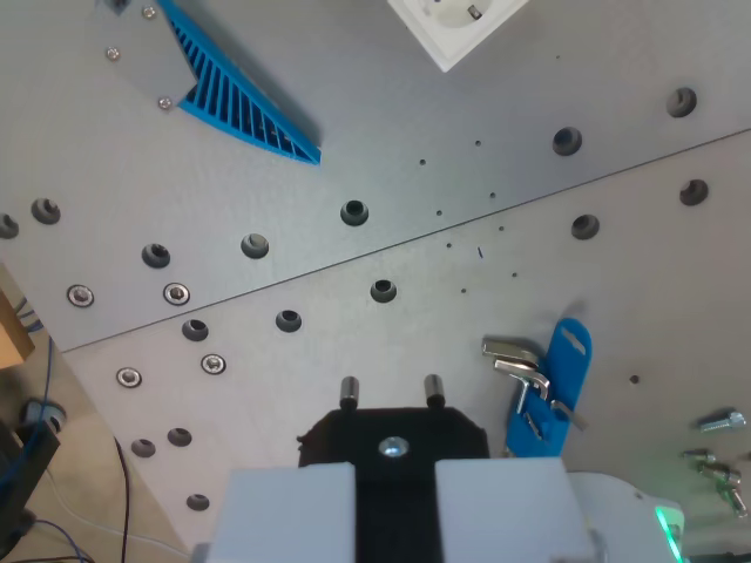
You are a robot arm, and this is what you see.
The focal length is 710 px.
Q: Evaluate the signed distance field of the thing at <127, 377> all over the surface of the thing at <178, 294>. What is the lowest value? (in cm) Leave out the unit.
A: 6.4
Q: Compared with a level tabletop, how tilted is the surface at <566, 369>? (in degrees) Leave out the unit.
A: 76
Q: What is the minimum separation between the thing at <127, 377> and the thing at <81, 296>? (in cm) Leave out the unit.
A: 5.4
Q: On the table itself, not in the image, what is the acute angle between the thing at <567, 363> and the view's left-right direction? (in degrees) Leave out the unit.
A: 78
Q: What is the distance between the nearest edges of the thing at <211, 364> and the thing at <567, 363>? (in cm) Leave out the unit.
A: 21.1
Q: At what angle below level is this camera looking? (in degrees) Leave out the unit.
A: 64
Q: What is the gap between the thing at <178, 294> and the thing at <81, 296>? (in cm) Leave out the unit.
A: 4.7
